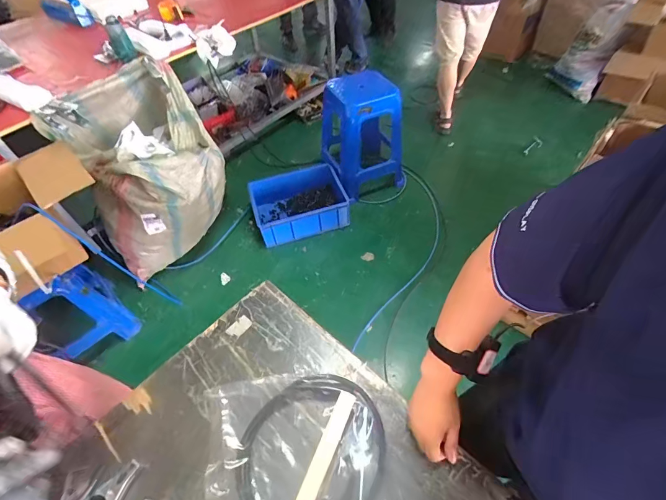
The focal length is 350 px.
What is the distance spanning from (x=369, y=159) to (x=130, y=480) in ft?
7.025

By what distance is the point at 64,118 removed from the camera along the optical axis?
1.242m

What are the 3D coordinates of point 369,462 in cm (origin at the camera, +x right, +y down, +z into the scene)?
(5.3, 30.8, 50.3)

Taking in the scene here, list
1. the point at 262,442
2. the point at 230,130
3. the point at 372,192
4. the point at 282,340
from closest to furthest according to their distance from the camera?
the point at 262,442, the point at 282,340, the point at 372,192, the point at 230,130

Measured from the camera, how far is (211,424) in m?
0.567

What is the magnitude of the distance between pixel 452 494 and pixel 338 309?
1143 millimetres

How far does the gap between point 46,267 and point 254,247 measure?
33.16 inches

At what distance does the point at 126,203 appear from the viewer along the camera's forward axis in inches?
54.23

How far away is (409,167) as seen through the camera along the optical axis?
243.0cm

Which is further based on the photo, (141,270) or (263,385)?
(141,270)

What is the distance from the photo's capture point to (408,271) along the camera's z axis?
69.54 inches

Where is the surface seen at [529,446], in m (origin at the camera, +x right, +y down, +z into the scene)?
(0.208, 0.207, 0.366)

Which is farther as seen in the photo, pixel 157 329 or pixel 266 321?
pixel 157 329

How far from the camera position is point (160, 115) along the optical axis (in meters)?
1.606

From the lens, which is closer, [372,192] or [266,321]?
[266,321]

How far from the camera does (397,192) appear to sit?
207.9 centimetres

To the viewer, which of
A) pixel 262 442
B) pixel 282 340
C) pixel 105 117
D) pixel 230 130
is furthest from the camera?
pixel 230 130

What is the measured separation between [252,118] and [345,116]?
953mm

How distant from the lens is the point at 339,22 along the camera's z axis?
2.437 metres

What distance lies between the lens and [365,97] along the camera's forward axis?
1.814m

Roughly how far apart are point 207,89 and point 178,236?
1404mm

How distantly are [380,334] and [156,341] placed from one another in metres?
0.988

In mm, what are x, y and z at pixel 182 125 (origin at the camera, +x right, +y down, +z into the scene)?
(-633, -526, 1461)
